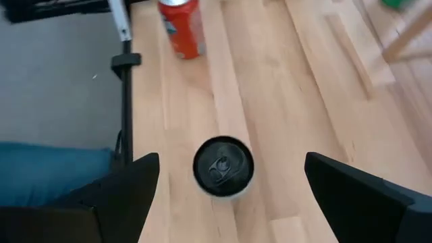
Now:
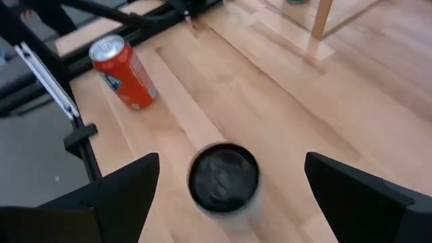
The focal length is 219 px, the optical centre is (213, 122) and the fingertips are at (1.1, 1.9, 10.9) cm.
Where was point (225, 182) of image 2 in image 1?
[222, 170]
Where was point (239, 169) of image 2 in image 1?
[238, 165]
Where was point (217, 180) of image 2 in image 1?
[216, 166]
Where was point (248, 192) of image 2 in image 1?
[239, 184]
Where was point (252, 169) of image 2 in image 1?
[248, 170]
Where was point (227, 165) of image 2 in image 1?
[230, 158]
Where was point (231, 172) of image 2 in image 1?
[231, 165]
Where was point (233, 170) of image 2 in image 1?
[233, 164]
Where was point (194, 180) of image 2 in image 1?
[199, 157]
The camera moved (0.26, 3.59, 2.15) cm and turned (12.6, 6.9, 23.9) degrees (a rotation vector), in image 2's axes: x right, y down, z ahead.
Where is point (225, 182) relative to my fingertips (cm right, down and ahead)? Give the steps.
In image 1: (222, 170)
Lens distortion: small
Without the rotation = (222, 170) rotated by (-12.6, -6.9, -23.9) degrees = (226, 219)
Parallax in y = 219 - 182 = 37 px
Pixels from centre = 219 - 122 = 97 px
Depth = (focal length * move down - pixels from centre * move ahead) / parallax = (219 * 3.59 - 97 * 2.15) / 37 = (786.21 - 208.55) / 37 = 577.66 / 37 = 15.6 cm
Right of the camera = (x - centre x) * depth / focal length = (225 - 213) * 15.6 / 219 = 0.9 cm
Down from the camera = (y - centre y) * depth / focal length = (182 - 122) * 15.6 / 219 = 4.3 cm
Offset = (right, down, depth) - fingertips = (0.9, 4.3, 15.6) - (1.1, 1.9, 10.9) = (-0.2, 2.4, 4.7) cm
Is that point where the fingertips would close? no
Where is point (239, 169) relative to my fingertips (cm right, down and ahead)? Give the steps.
In image 1: (238, 165)
Lens distortion: small
Without the rotation = (238, 165) rotated by (-12.6, -6.9, -23.9) degrees = (239, 206)
Parallax in y = 206 - 169 = 37 px
Pixels from centre = 206 - 122 = 84 px
Depth = (focal length * move down - pixels from centre * move ahead) / parallax = (219 * 3.59 - 84 * 2.15) / 37 = (786.21 - 180.6) / 37 = 605.61 / 37 = 16.4 cm
Right of the camera = (x - centre x) * depth / focal length = (239 - 213) * 16.4 / 219 = 1.9 cm
Down from the camera = (y - centre y) * depth / focal length = (169 - 122) * 16.4 / 219 = 3.5 cm
Offset = (right, down, depth) - fingertips = (1.9, 3.5, 16.4) - (1.1, 1.9, 10.9) = (0.8, 1.6, 5.5) cm
Is that point where the fingertips would close? no
